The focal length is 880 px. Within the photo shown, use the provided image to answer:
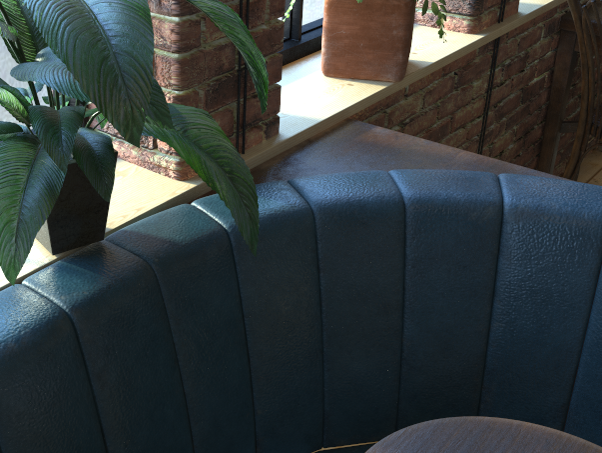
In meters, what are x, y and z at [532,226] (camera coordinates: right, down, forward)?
(0.39, 0.00, 1.64)

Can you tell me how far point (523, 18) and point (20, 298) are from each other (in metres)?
1.94

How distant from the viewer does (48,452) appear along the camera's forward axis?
122cm

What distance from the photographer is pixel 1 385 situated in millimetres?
1151

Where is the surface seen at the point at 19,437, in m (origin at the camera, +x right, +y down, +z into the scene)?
(-0.38, 0.29, 1.18)

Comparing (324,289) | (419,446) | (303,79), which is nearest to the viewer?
(419,446)

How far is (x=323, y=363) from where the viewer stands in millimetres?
1656

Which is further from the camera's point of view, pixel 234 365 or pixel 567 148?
pixel 567 148

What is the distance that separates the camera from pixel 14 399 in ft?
3.83

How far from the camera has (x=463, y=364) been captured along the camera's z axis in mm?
1706

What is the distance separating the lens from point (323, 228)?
5.21 feet

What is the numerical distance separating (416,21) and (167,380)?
1554 millimetres

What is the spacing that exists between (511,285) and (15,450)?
916 mm

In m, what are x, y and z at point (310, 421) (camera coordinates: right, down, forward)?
(0.01, 0.35, 1.67)

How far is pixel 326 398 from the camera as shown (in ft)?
5.51

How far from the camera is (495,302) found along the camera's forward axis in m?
1.68

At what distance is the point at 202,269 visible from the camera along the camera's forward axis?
1.45 meters

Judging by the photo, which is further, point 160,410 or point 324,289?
point 324,289

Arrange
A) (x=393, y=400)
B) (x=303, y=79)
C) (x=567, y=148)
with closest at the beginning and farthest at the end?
(x=393, y=400) < (x=303, y=79) < (x=567, y=148)

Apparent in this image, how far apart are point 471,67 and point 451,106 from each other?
5.2 inches

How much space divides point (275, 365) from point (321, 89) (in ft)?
2.52

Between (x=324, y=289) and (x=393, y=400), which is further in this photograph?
(x=393, y=400)

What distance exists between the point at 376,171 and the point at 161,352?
22.4 inches
